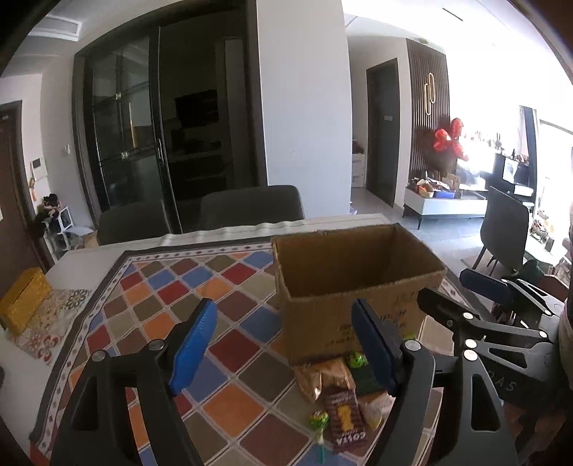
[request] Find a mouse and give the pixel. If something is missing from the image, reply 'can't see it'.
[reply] can't see it
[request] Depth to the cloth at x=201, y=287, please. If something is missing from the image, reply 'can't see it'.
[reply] It's roughly 18.7in from the lens.
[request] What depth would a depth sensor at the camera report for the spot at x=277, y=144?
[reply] About 51.6in.
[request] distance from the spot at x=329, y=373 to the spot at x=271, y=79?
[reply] They're about 57.5in apart.
